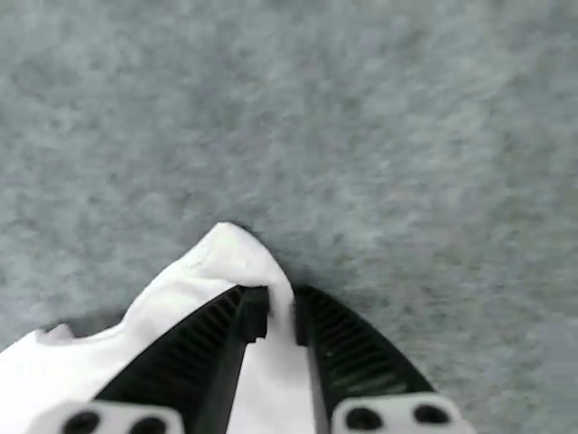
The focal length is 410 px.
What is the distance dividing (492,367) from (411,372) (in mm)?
63

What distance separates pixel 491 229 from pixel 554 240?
0.016 metres

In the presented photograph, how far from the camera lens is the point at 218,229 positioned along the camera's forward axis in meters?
0.120

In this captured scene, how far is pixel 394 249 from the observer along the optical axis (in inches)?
4.55

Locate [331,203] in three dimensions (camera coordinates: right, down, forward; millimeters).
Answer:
(14, -3, 112)

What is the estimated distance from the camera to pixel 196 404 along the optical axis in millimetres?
81

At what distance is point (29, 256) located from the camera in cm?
14.0

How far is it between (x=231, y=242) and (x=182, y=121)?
0.037 meters

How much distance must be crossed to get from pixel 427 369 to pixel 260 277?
6.6 cm

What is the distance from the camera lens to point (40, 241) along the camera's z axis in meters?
0.136

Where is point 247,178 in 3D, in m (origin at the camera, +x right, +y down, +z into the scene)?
(-0.009, -0.010, 0.111)

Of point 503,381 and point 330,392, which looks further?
point 503,381

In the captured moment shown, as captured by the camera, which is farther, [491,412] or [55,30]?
[491,412]

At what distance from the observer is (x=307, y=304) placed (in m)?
0.111

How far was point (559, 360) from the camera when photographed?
12.6 cm

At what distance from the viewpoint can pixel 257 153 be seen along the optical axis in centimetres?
10.7

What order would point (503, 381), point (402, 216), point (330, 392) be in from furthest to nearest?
point (503, 381) → point (402, 216) → point (330, 392)

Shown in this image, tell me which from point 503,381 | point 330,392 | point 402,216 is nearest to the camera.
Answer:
point 330,392

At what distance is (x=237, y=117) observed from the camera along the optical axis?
103mm

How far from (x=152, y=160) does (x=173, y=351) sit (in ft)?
0.167

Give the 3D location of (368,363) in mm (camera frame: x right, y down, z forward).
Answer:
(19, 32, 90)

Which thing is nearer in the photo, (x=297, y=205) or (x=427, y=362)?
(x=297, y=205)

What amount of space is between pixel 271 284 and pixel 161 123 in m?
0.054
